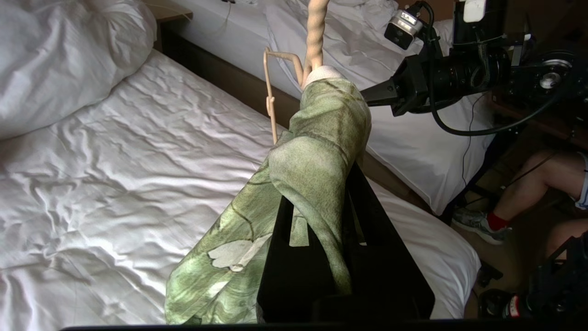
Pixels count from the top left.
Q1. Camera-to-point (244, 116) range?
[1] 898 mm [2] 448 mm
A1. [1]

Q2. Does the camera see point (557, 126) at a greater distance than point (351, 26)?
[1] Yes [2] No
A2. [2]

Q3. What's the range from the camera to point (171, 159)?
[1] 2468 mm [2] 395 mm [3] 1340 mm [4] 727 mm
A3. [4]

Q4. Which object, point (388, 133) or point (579, 133), has more distance to the camera?
[1] point (388, 133) [2] point (579, 133)
A4. [1]

Q5. please estimate depth for point (241, 27)
[1] 1523 mm [2] 841 mm [3] 464 mm
A5. [1]

